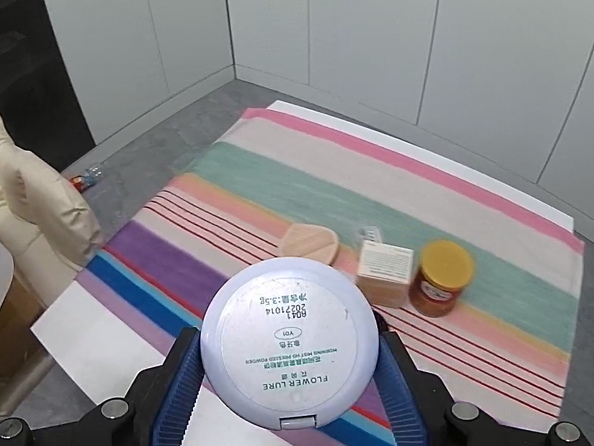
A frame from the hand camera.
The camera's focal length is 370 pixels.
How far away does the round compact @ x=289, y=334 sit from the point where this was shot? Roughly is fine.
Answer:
11 cm
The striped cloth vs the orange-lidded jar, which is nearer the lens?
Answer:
the orange-lidded jar
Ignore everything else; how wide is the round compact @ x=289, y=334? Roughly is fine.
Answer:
6 cm
